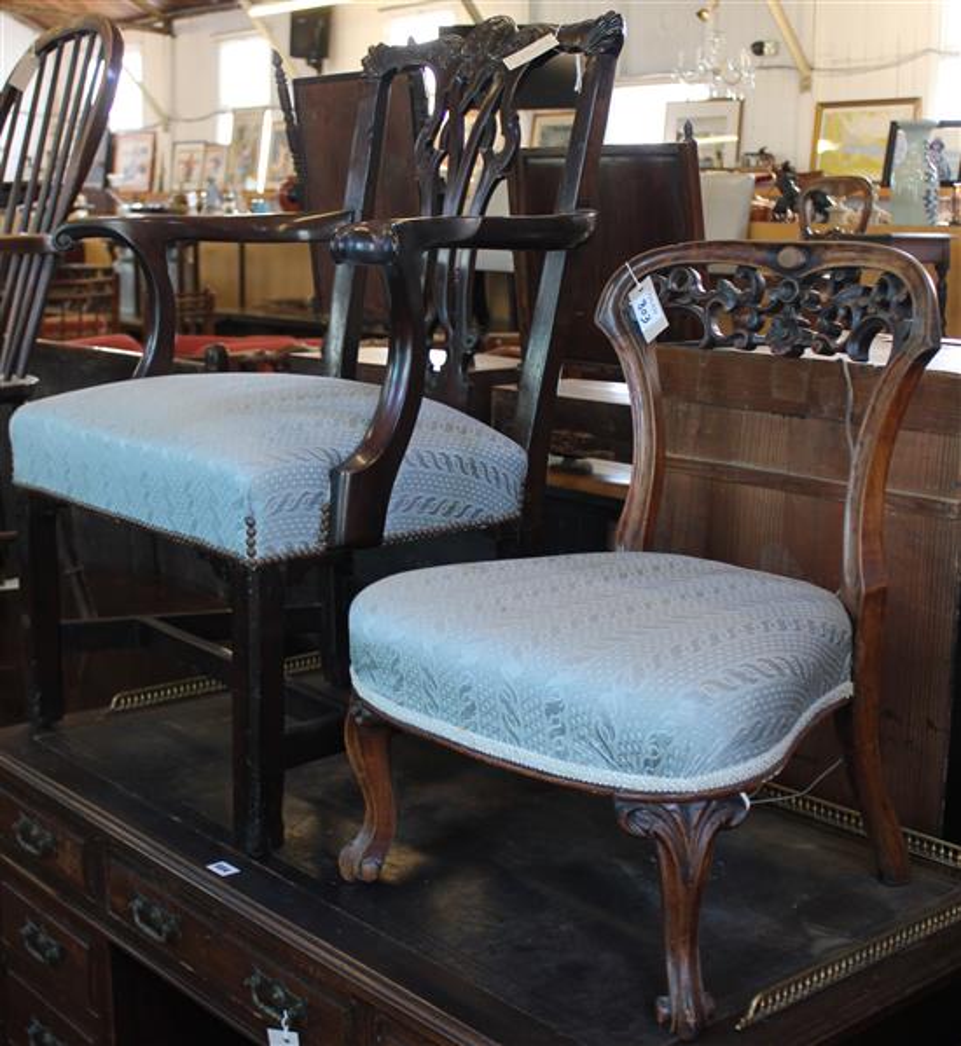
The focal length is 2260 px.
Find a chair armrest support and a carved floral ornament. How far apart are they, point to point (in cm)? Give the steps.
Chair armrest support: at (411, 344), depth ≈ 269.4 cm
Carved floral ornament: at (788, 308), depth ≈ 266.2 cm
Gap across the image ≈ 44.7 cm
Depth gap = 269.4 - 266.2 = 3.2 cm
Straight-line distance = √(gap across the image² + depth gap²) = √(44.7² + 3.2²) = 44.8 cm
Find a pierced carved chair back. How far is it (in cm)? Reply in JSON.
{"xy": [486, 161], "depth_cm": 305.9}
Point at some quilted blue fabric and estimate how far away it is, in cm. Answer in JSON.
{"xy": [255, 458], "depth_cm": 265.1}
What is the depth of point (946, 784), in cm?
282.1
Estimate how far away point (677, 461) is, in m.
3.068
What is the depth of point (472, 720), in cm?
239.6
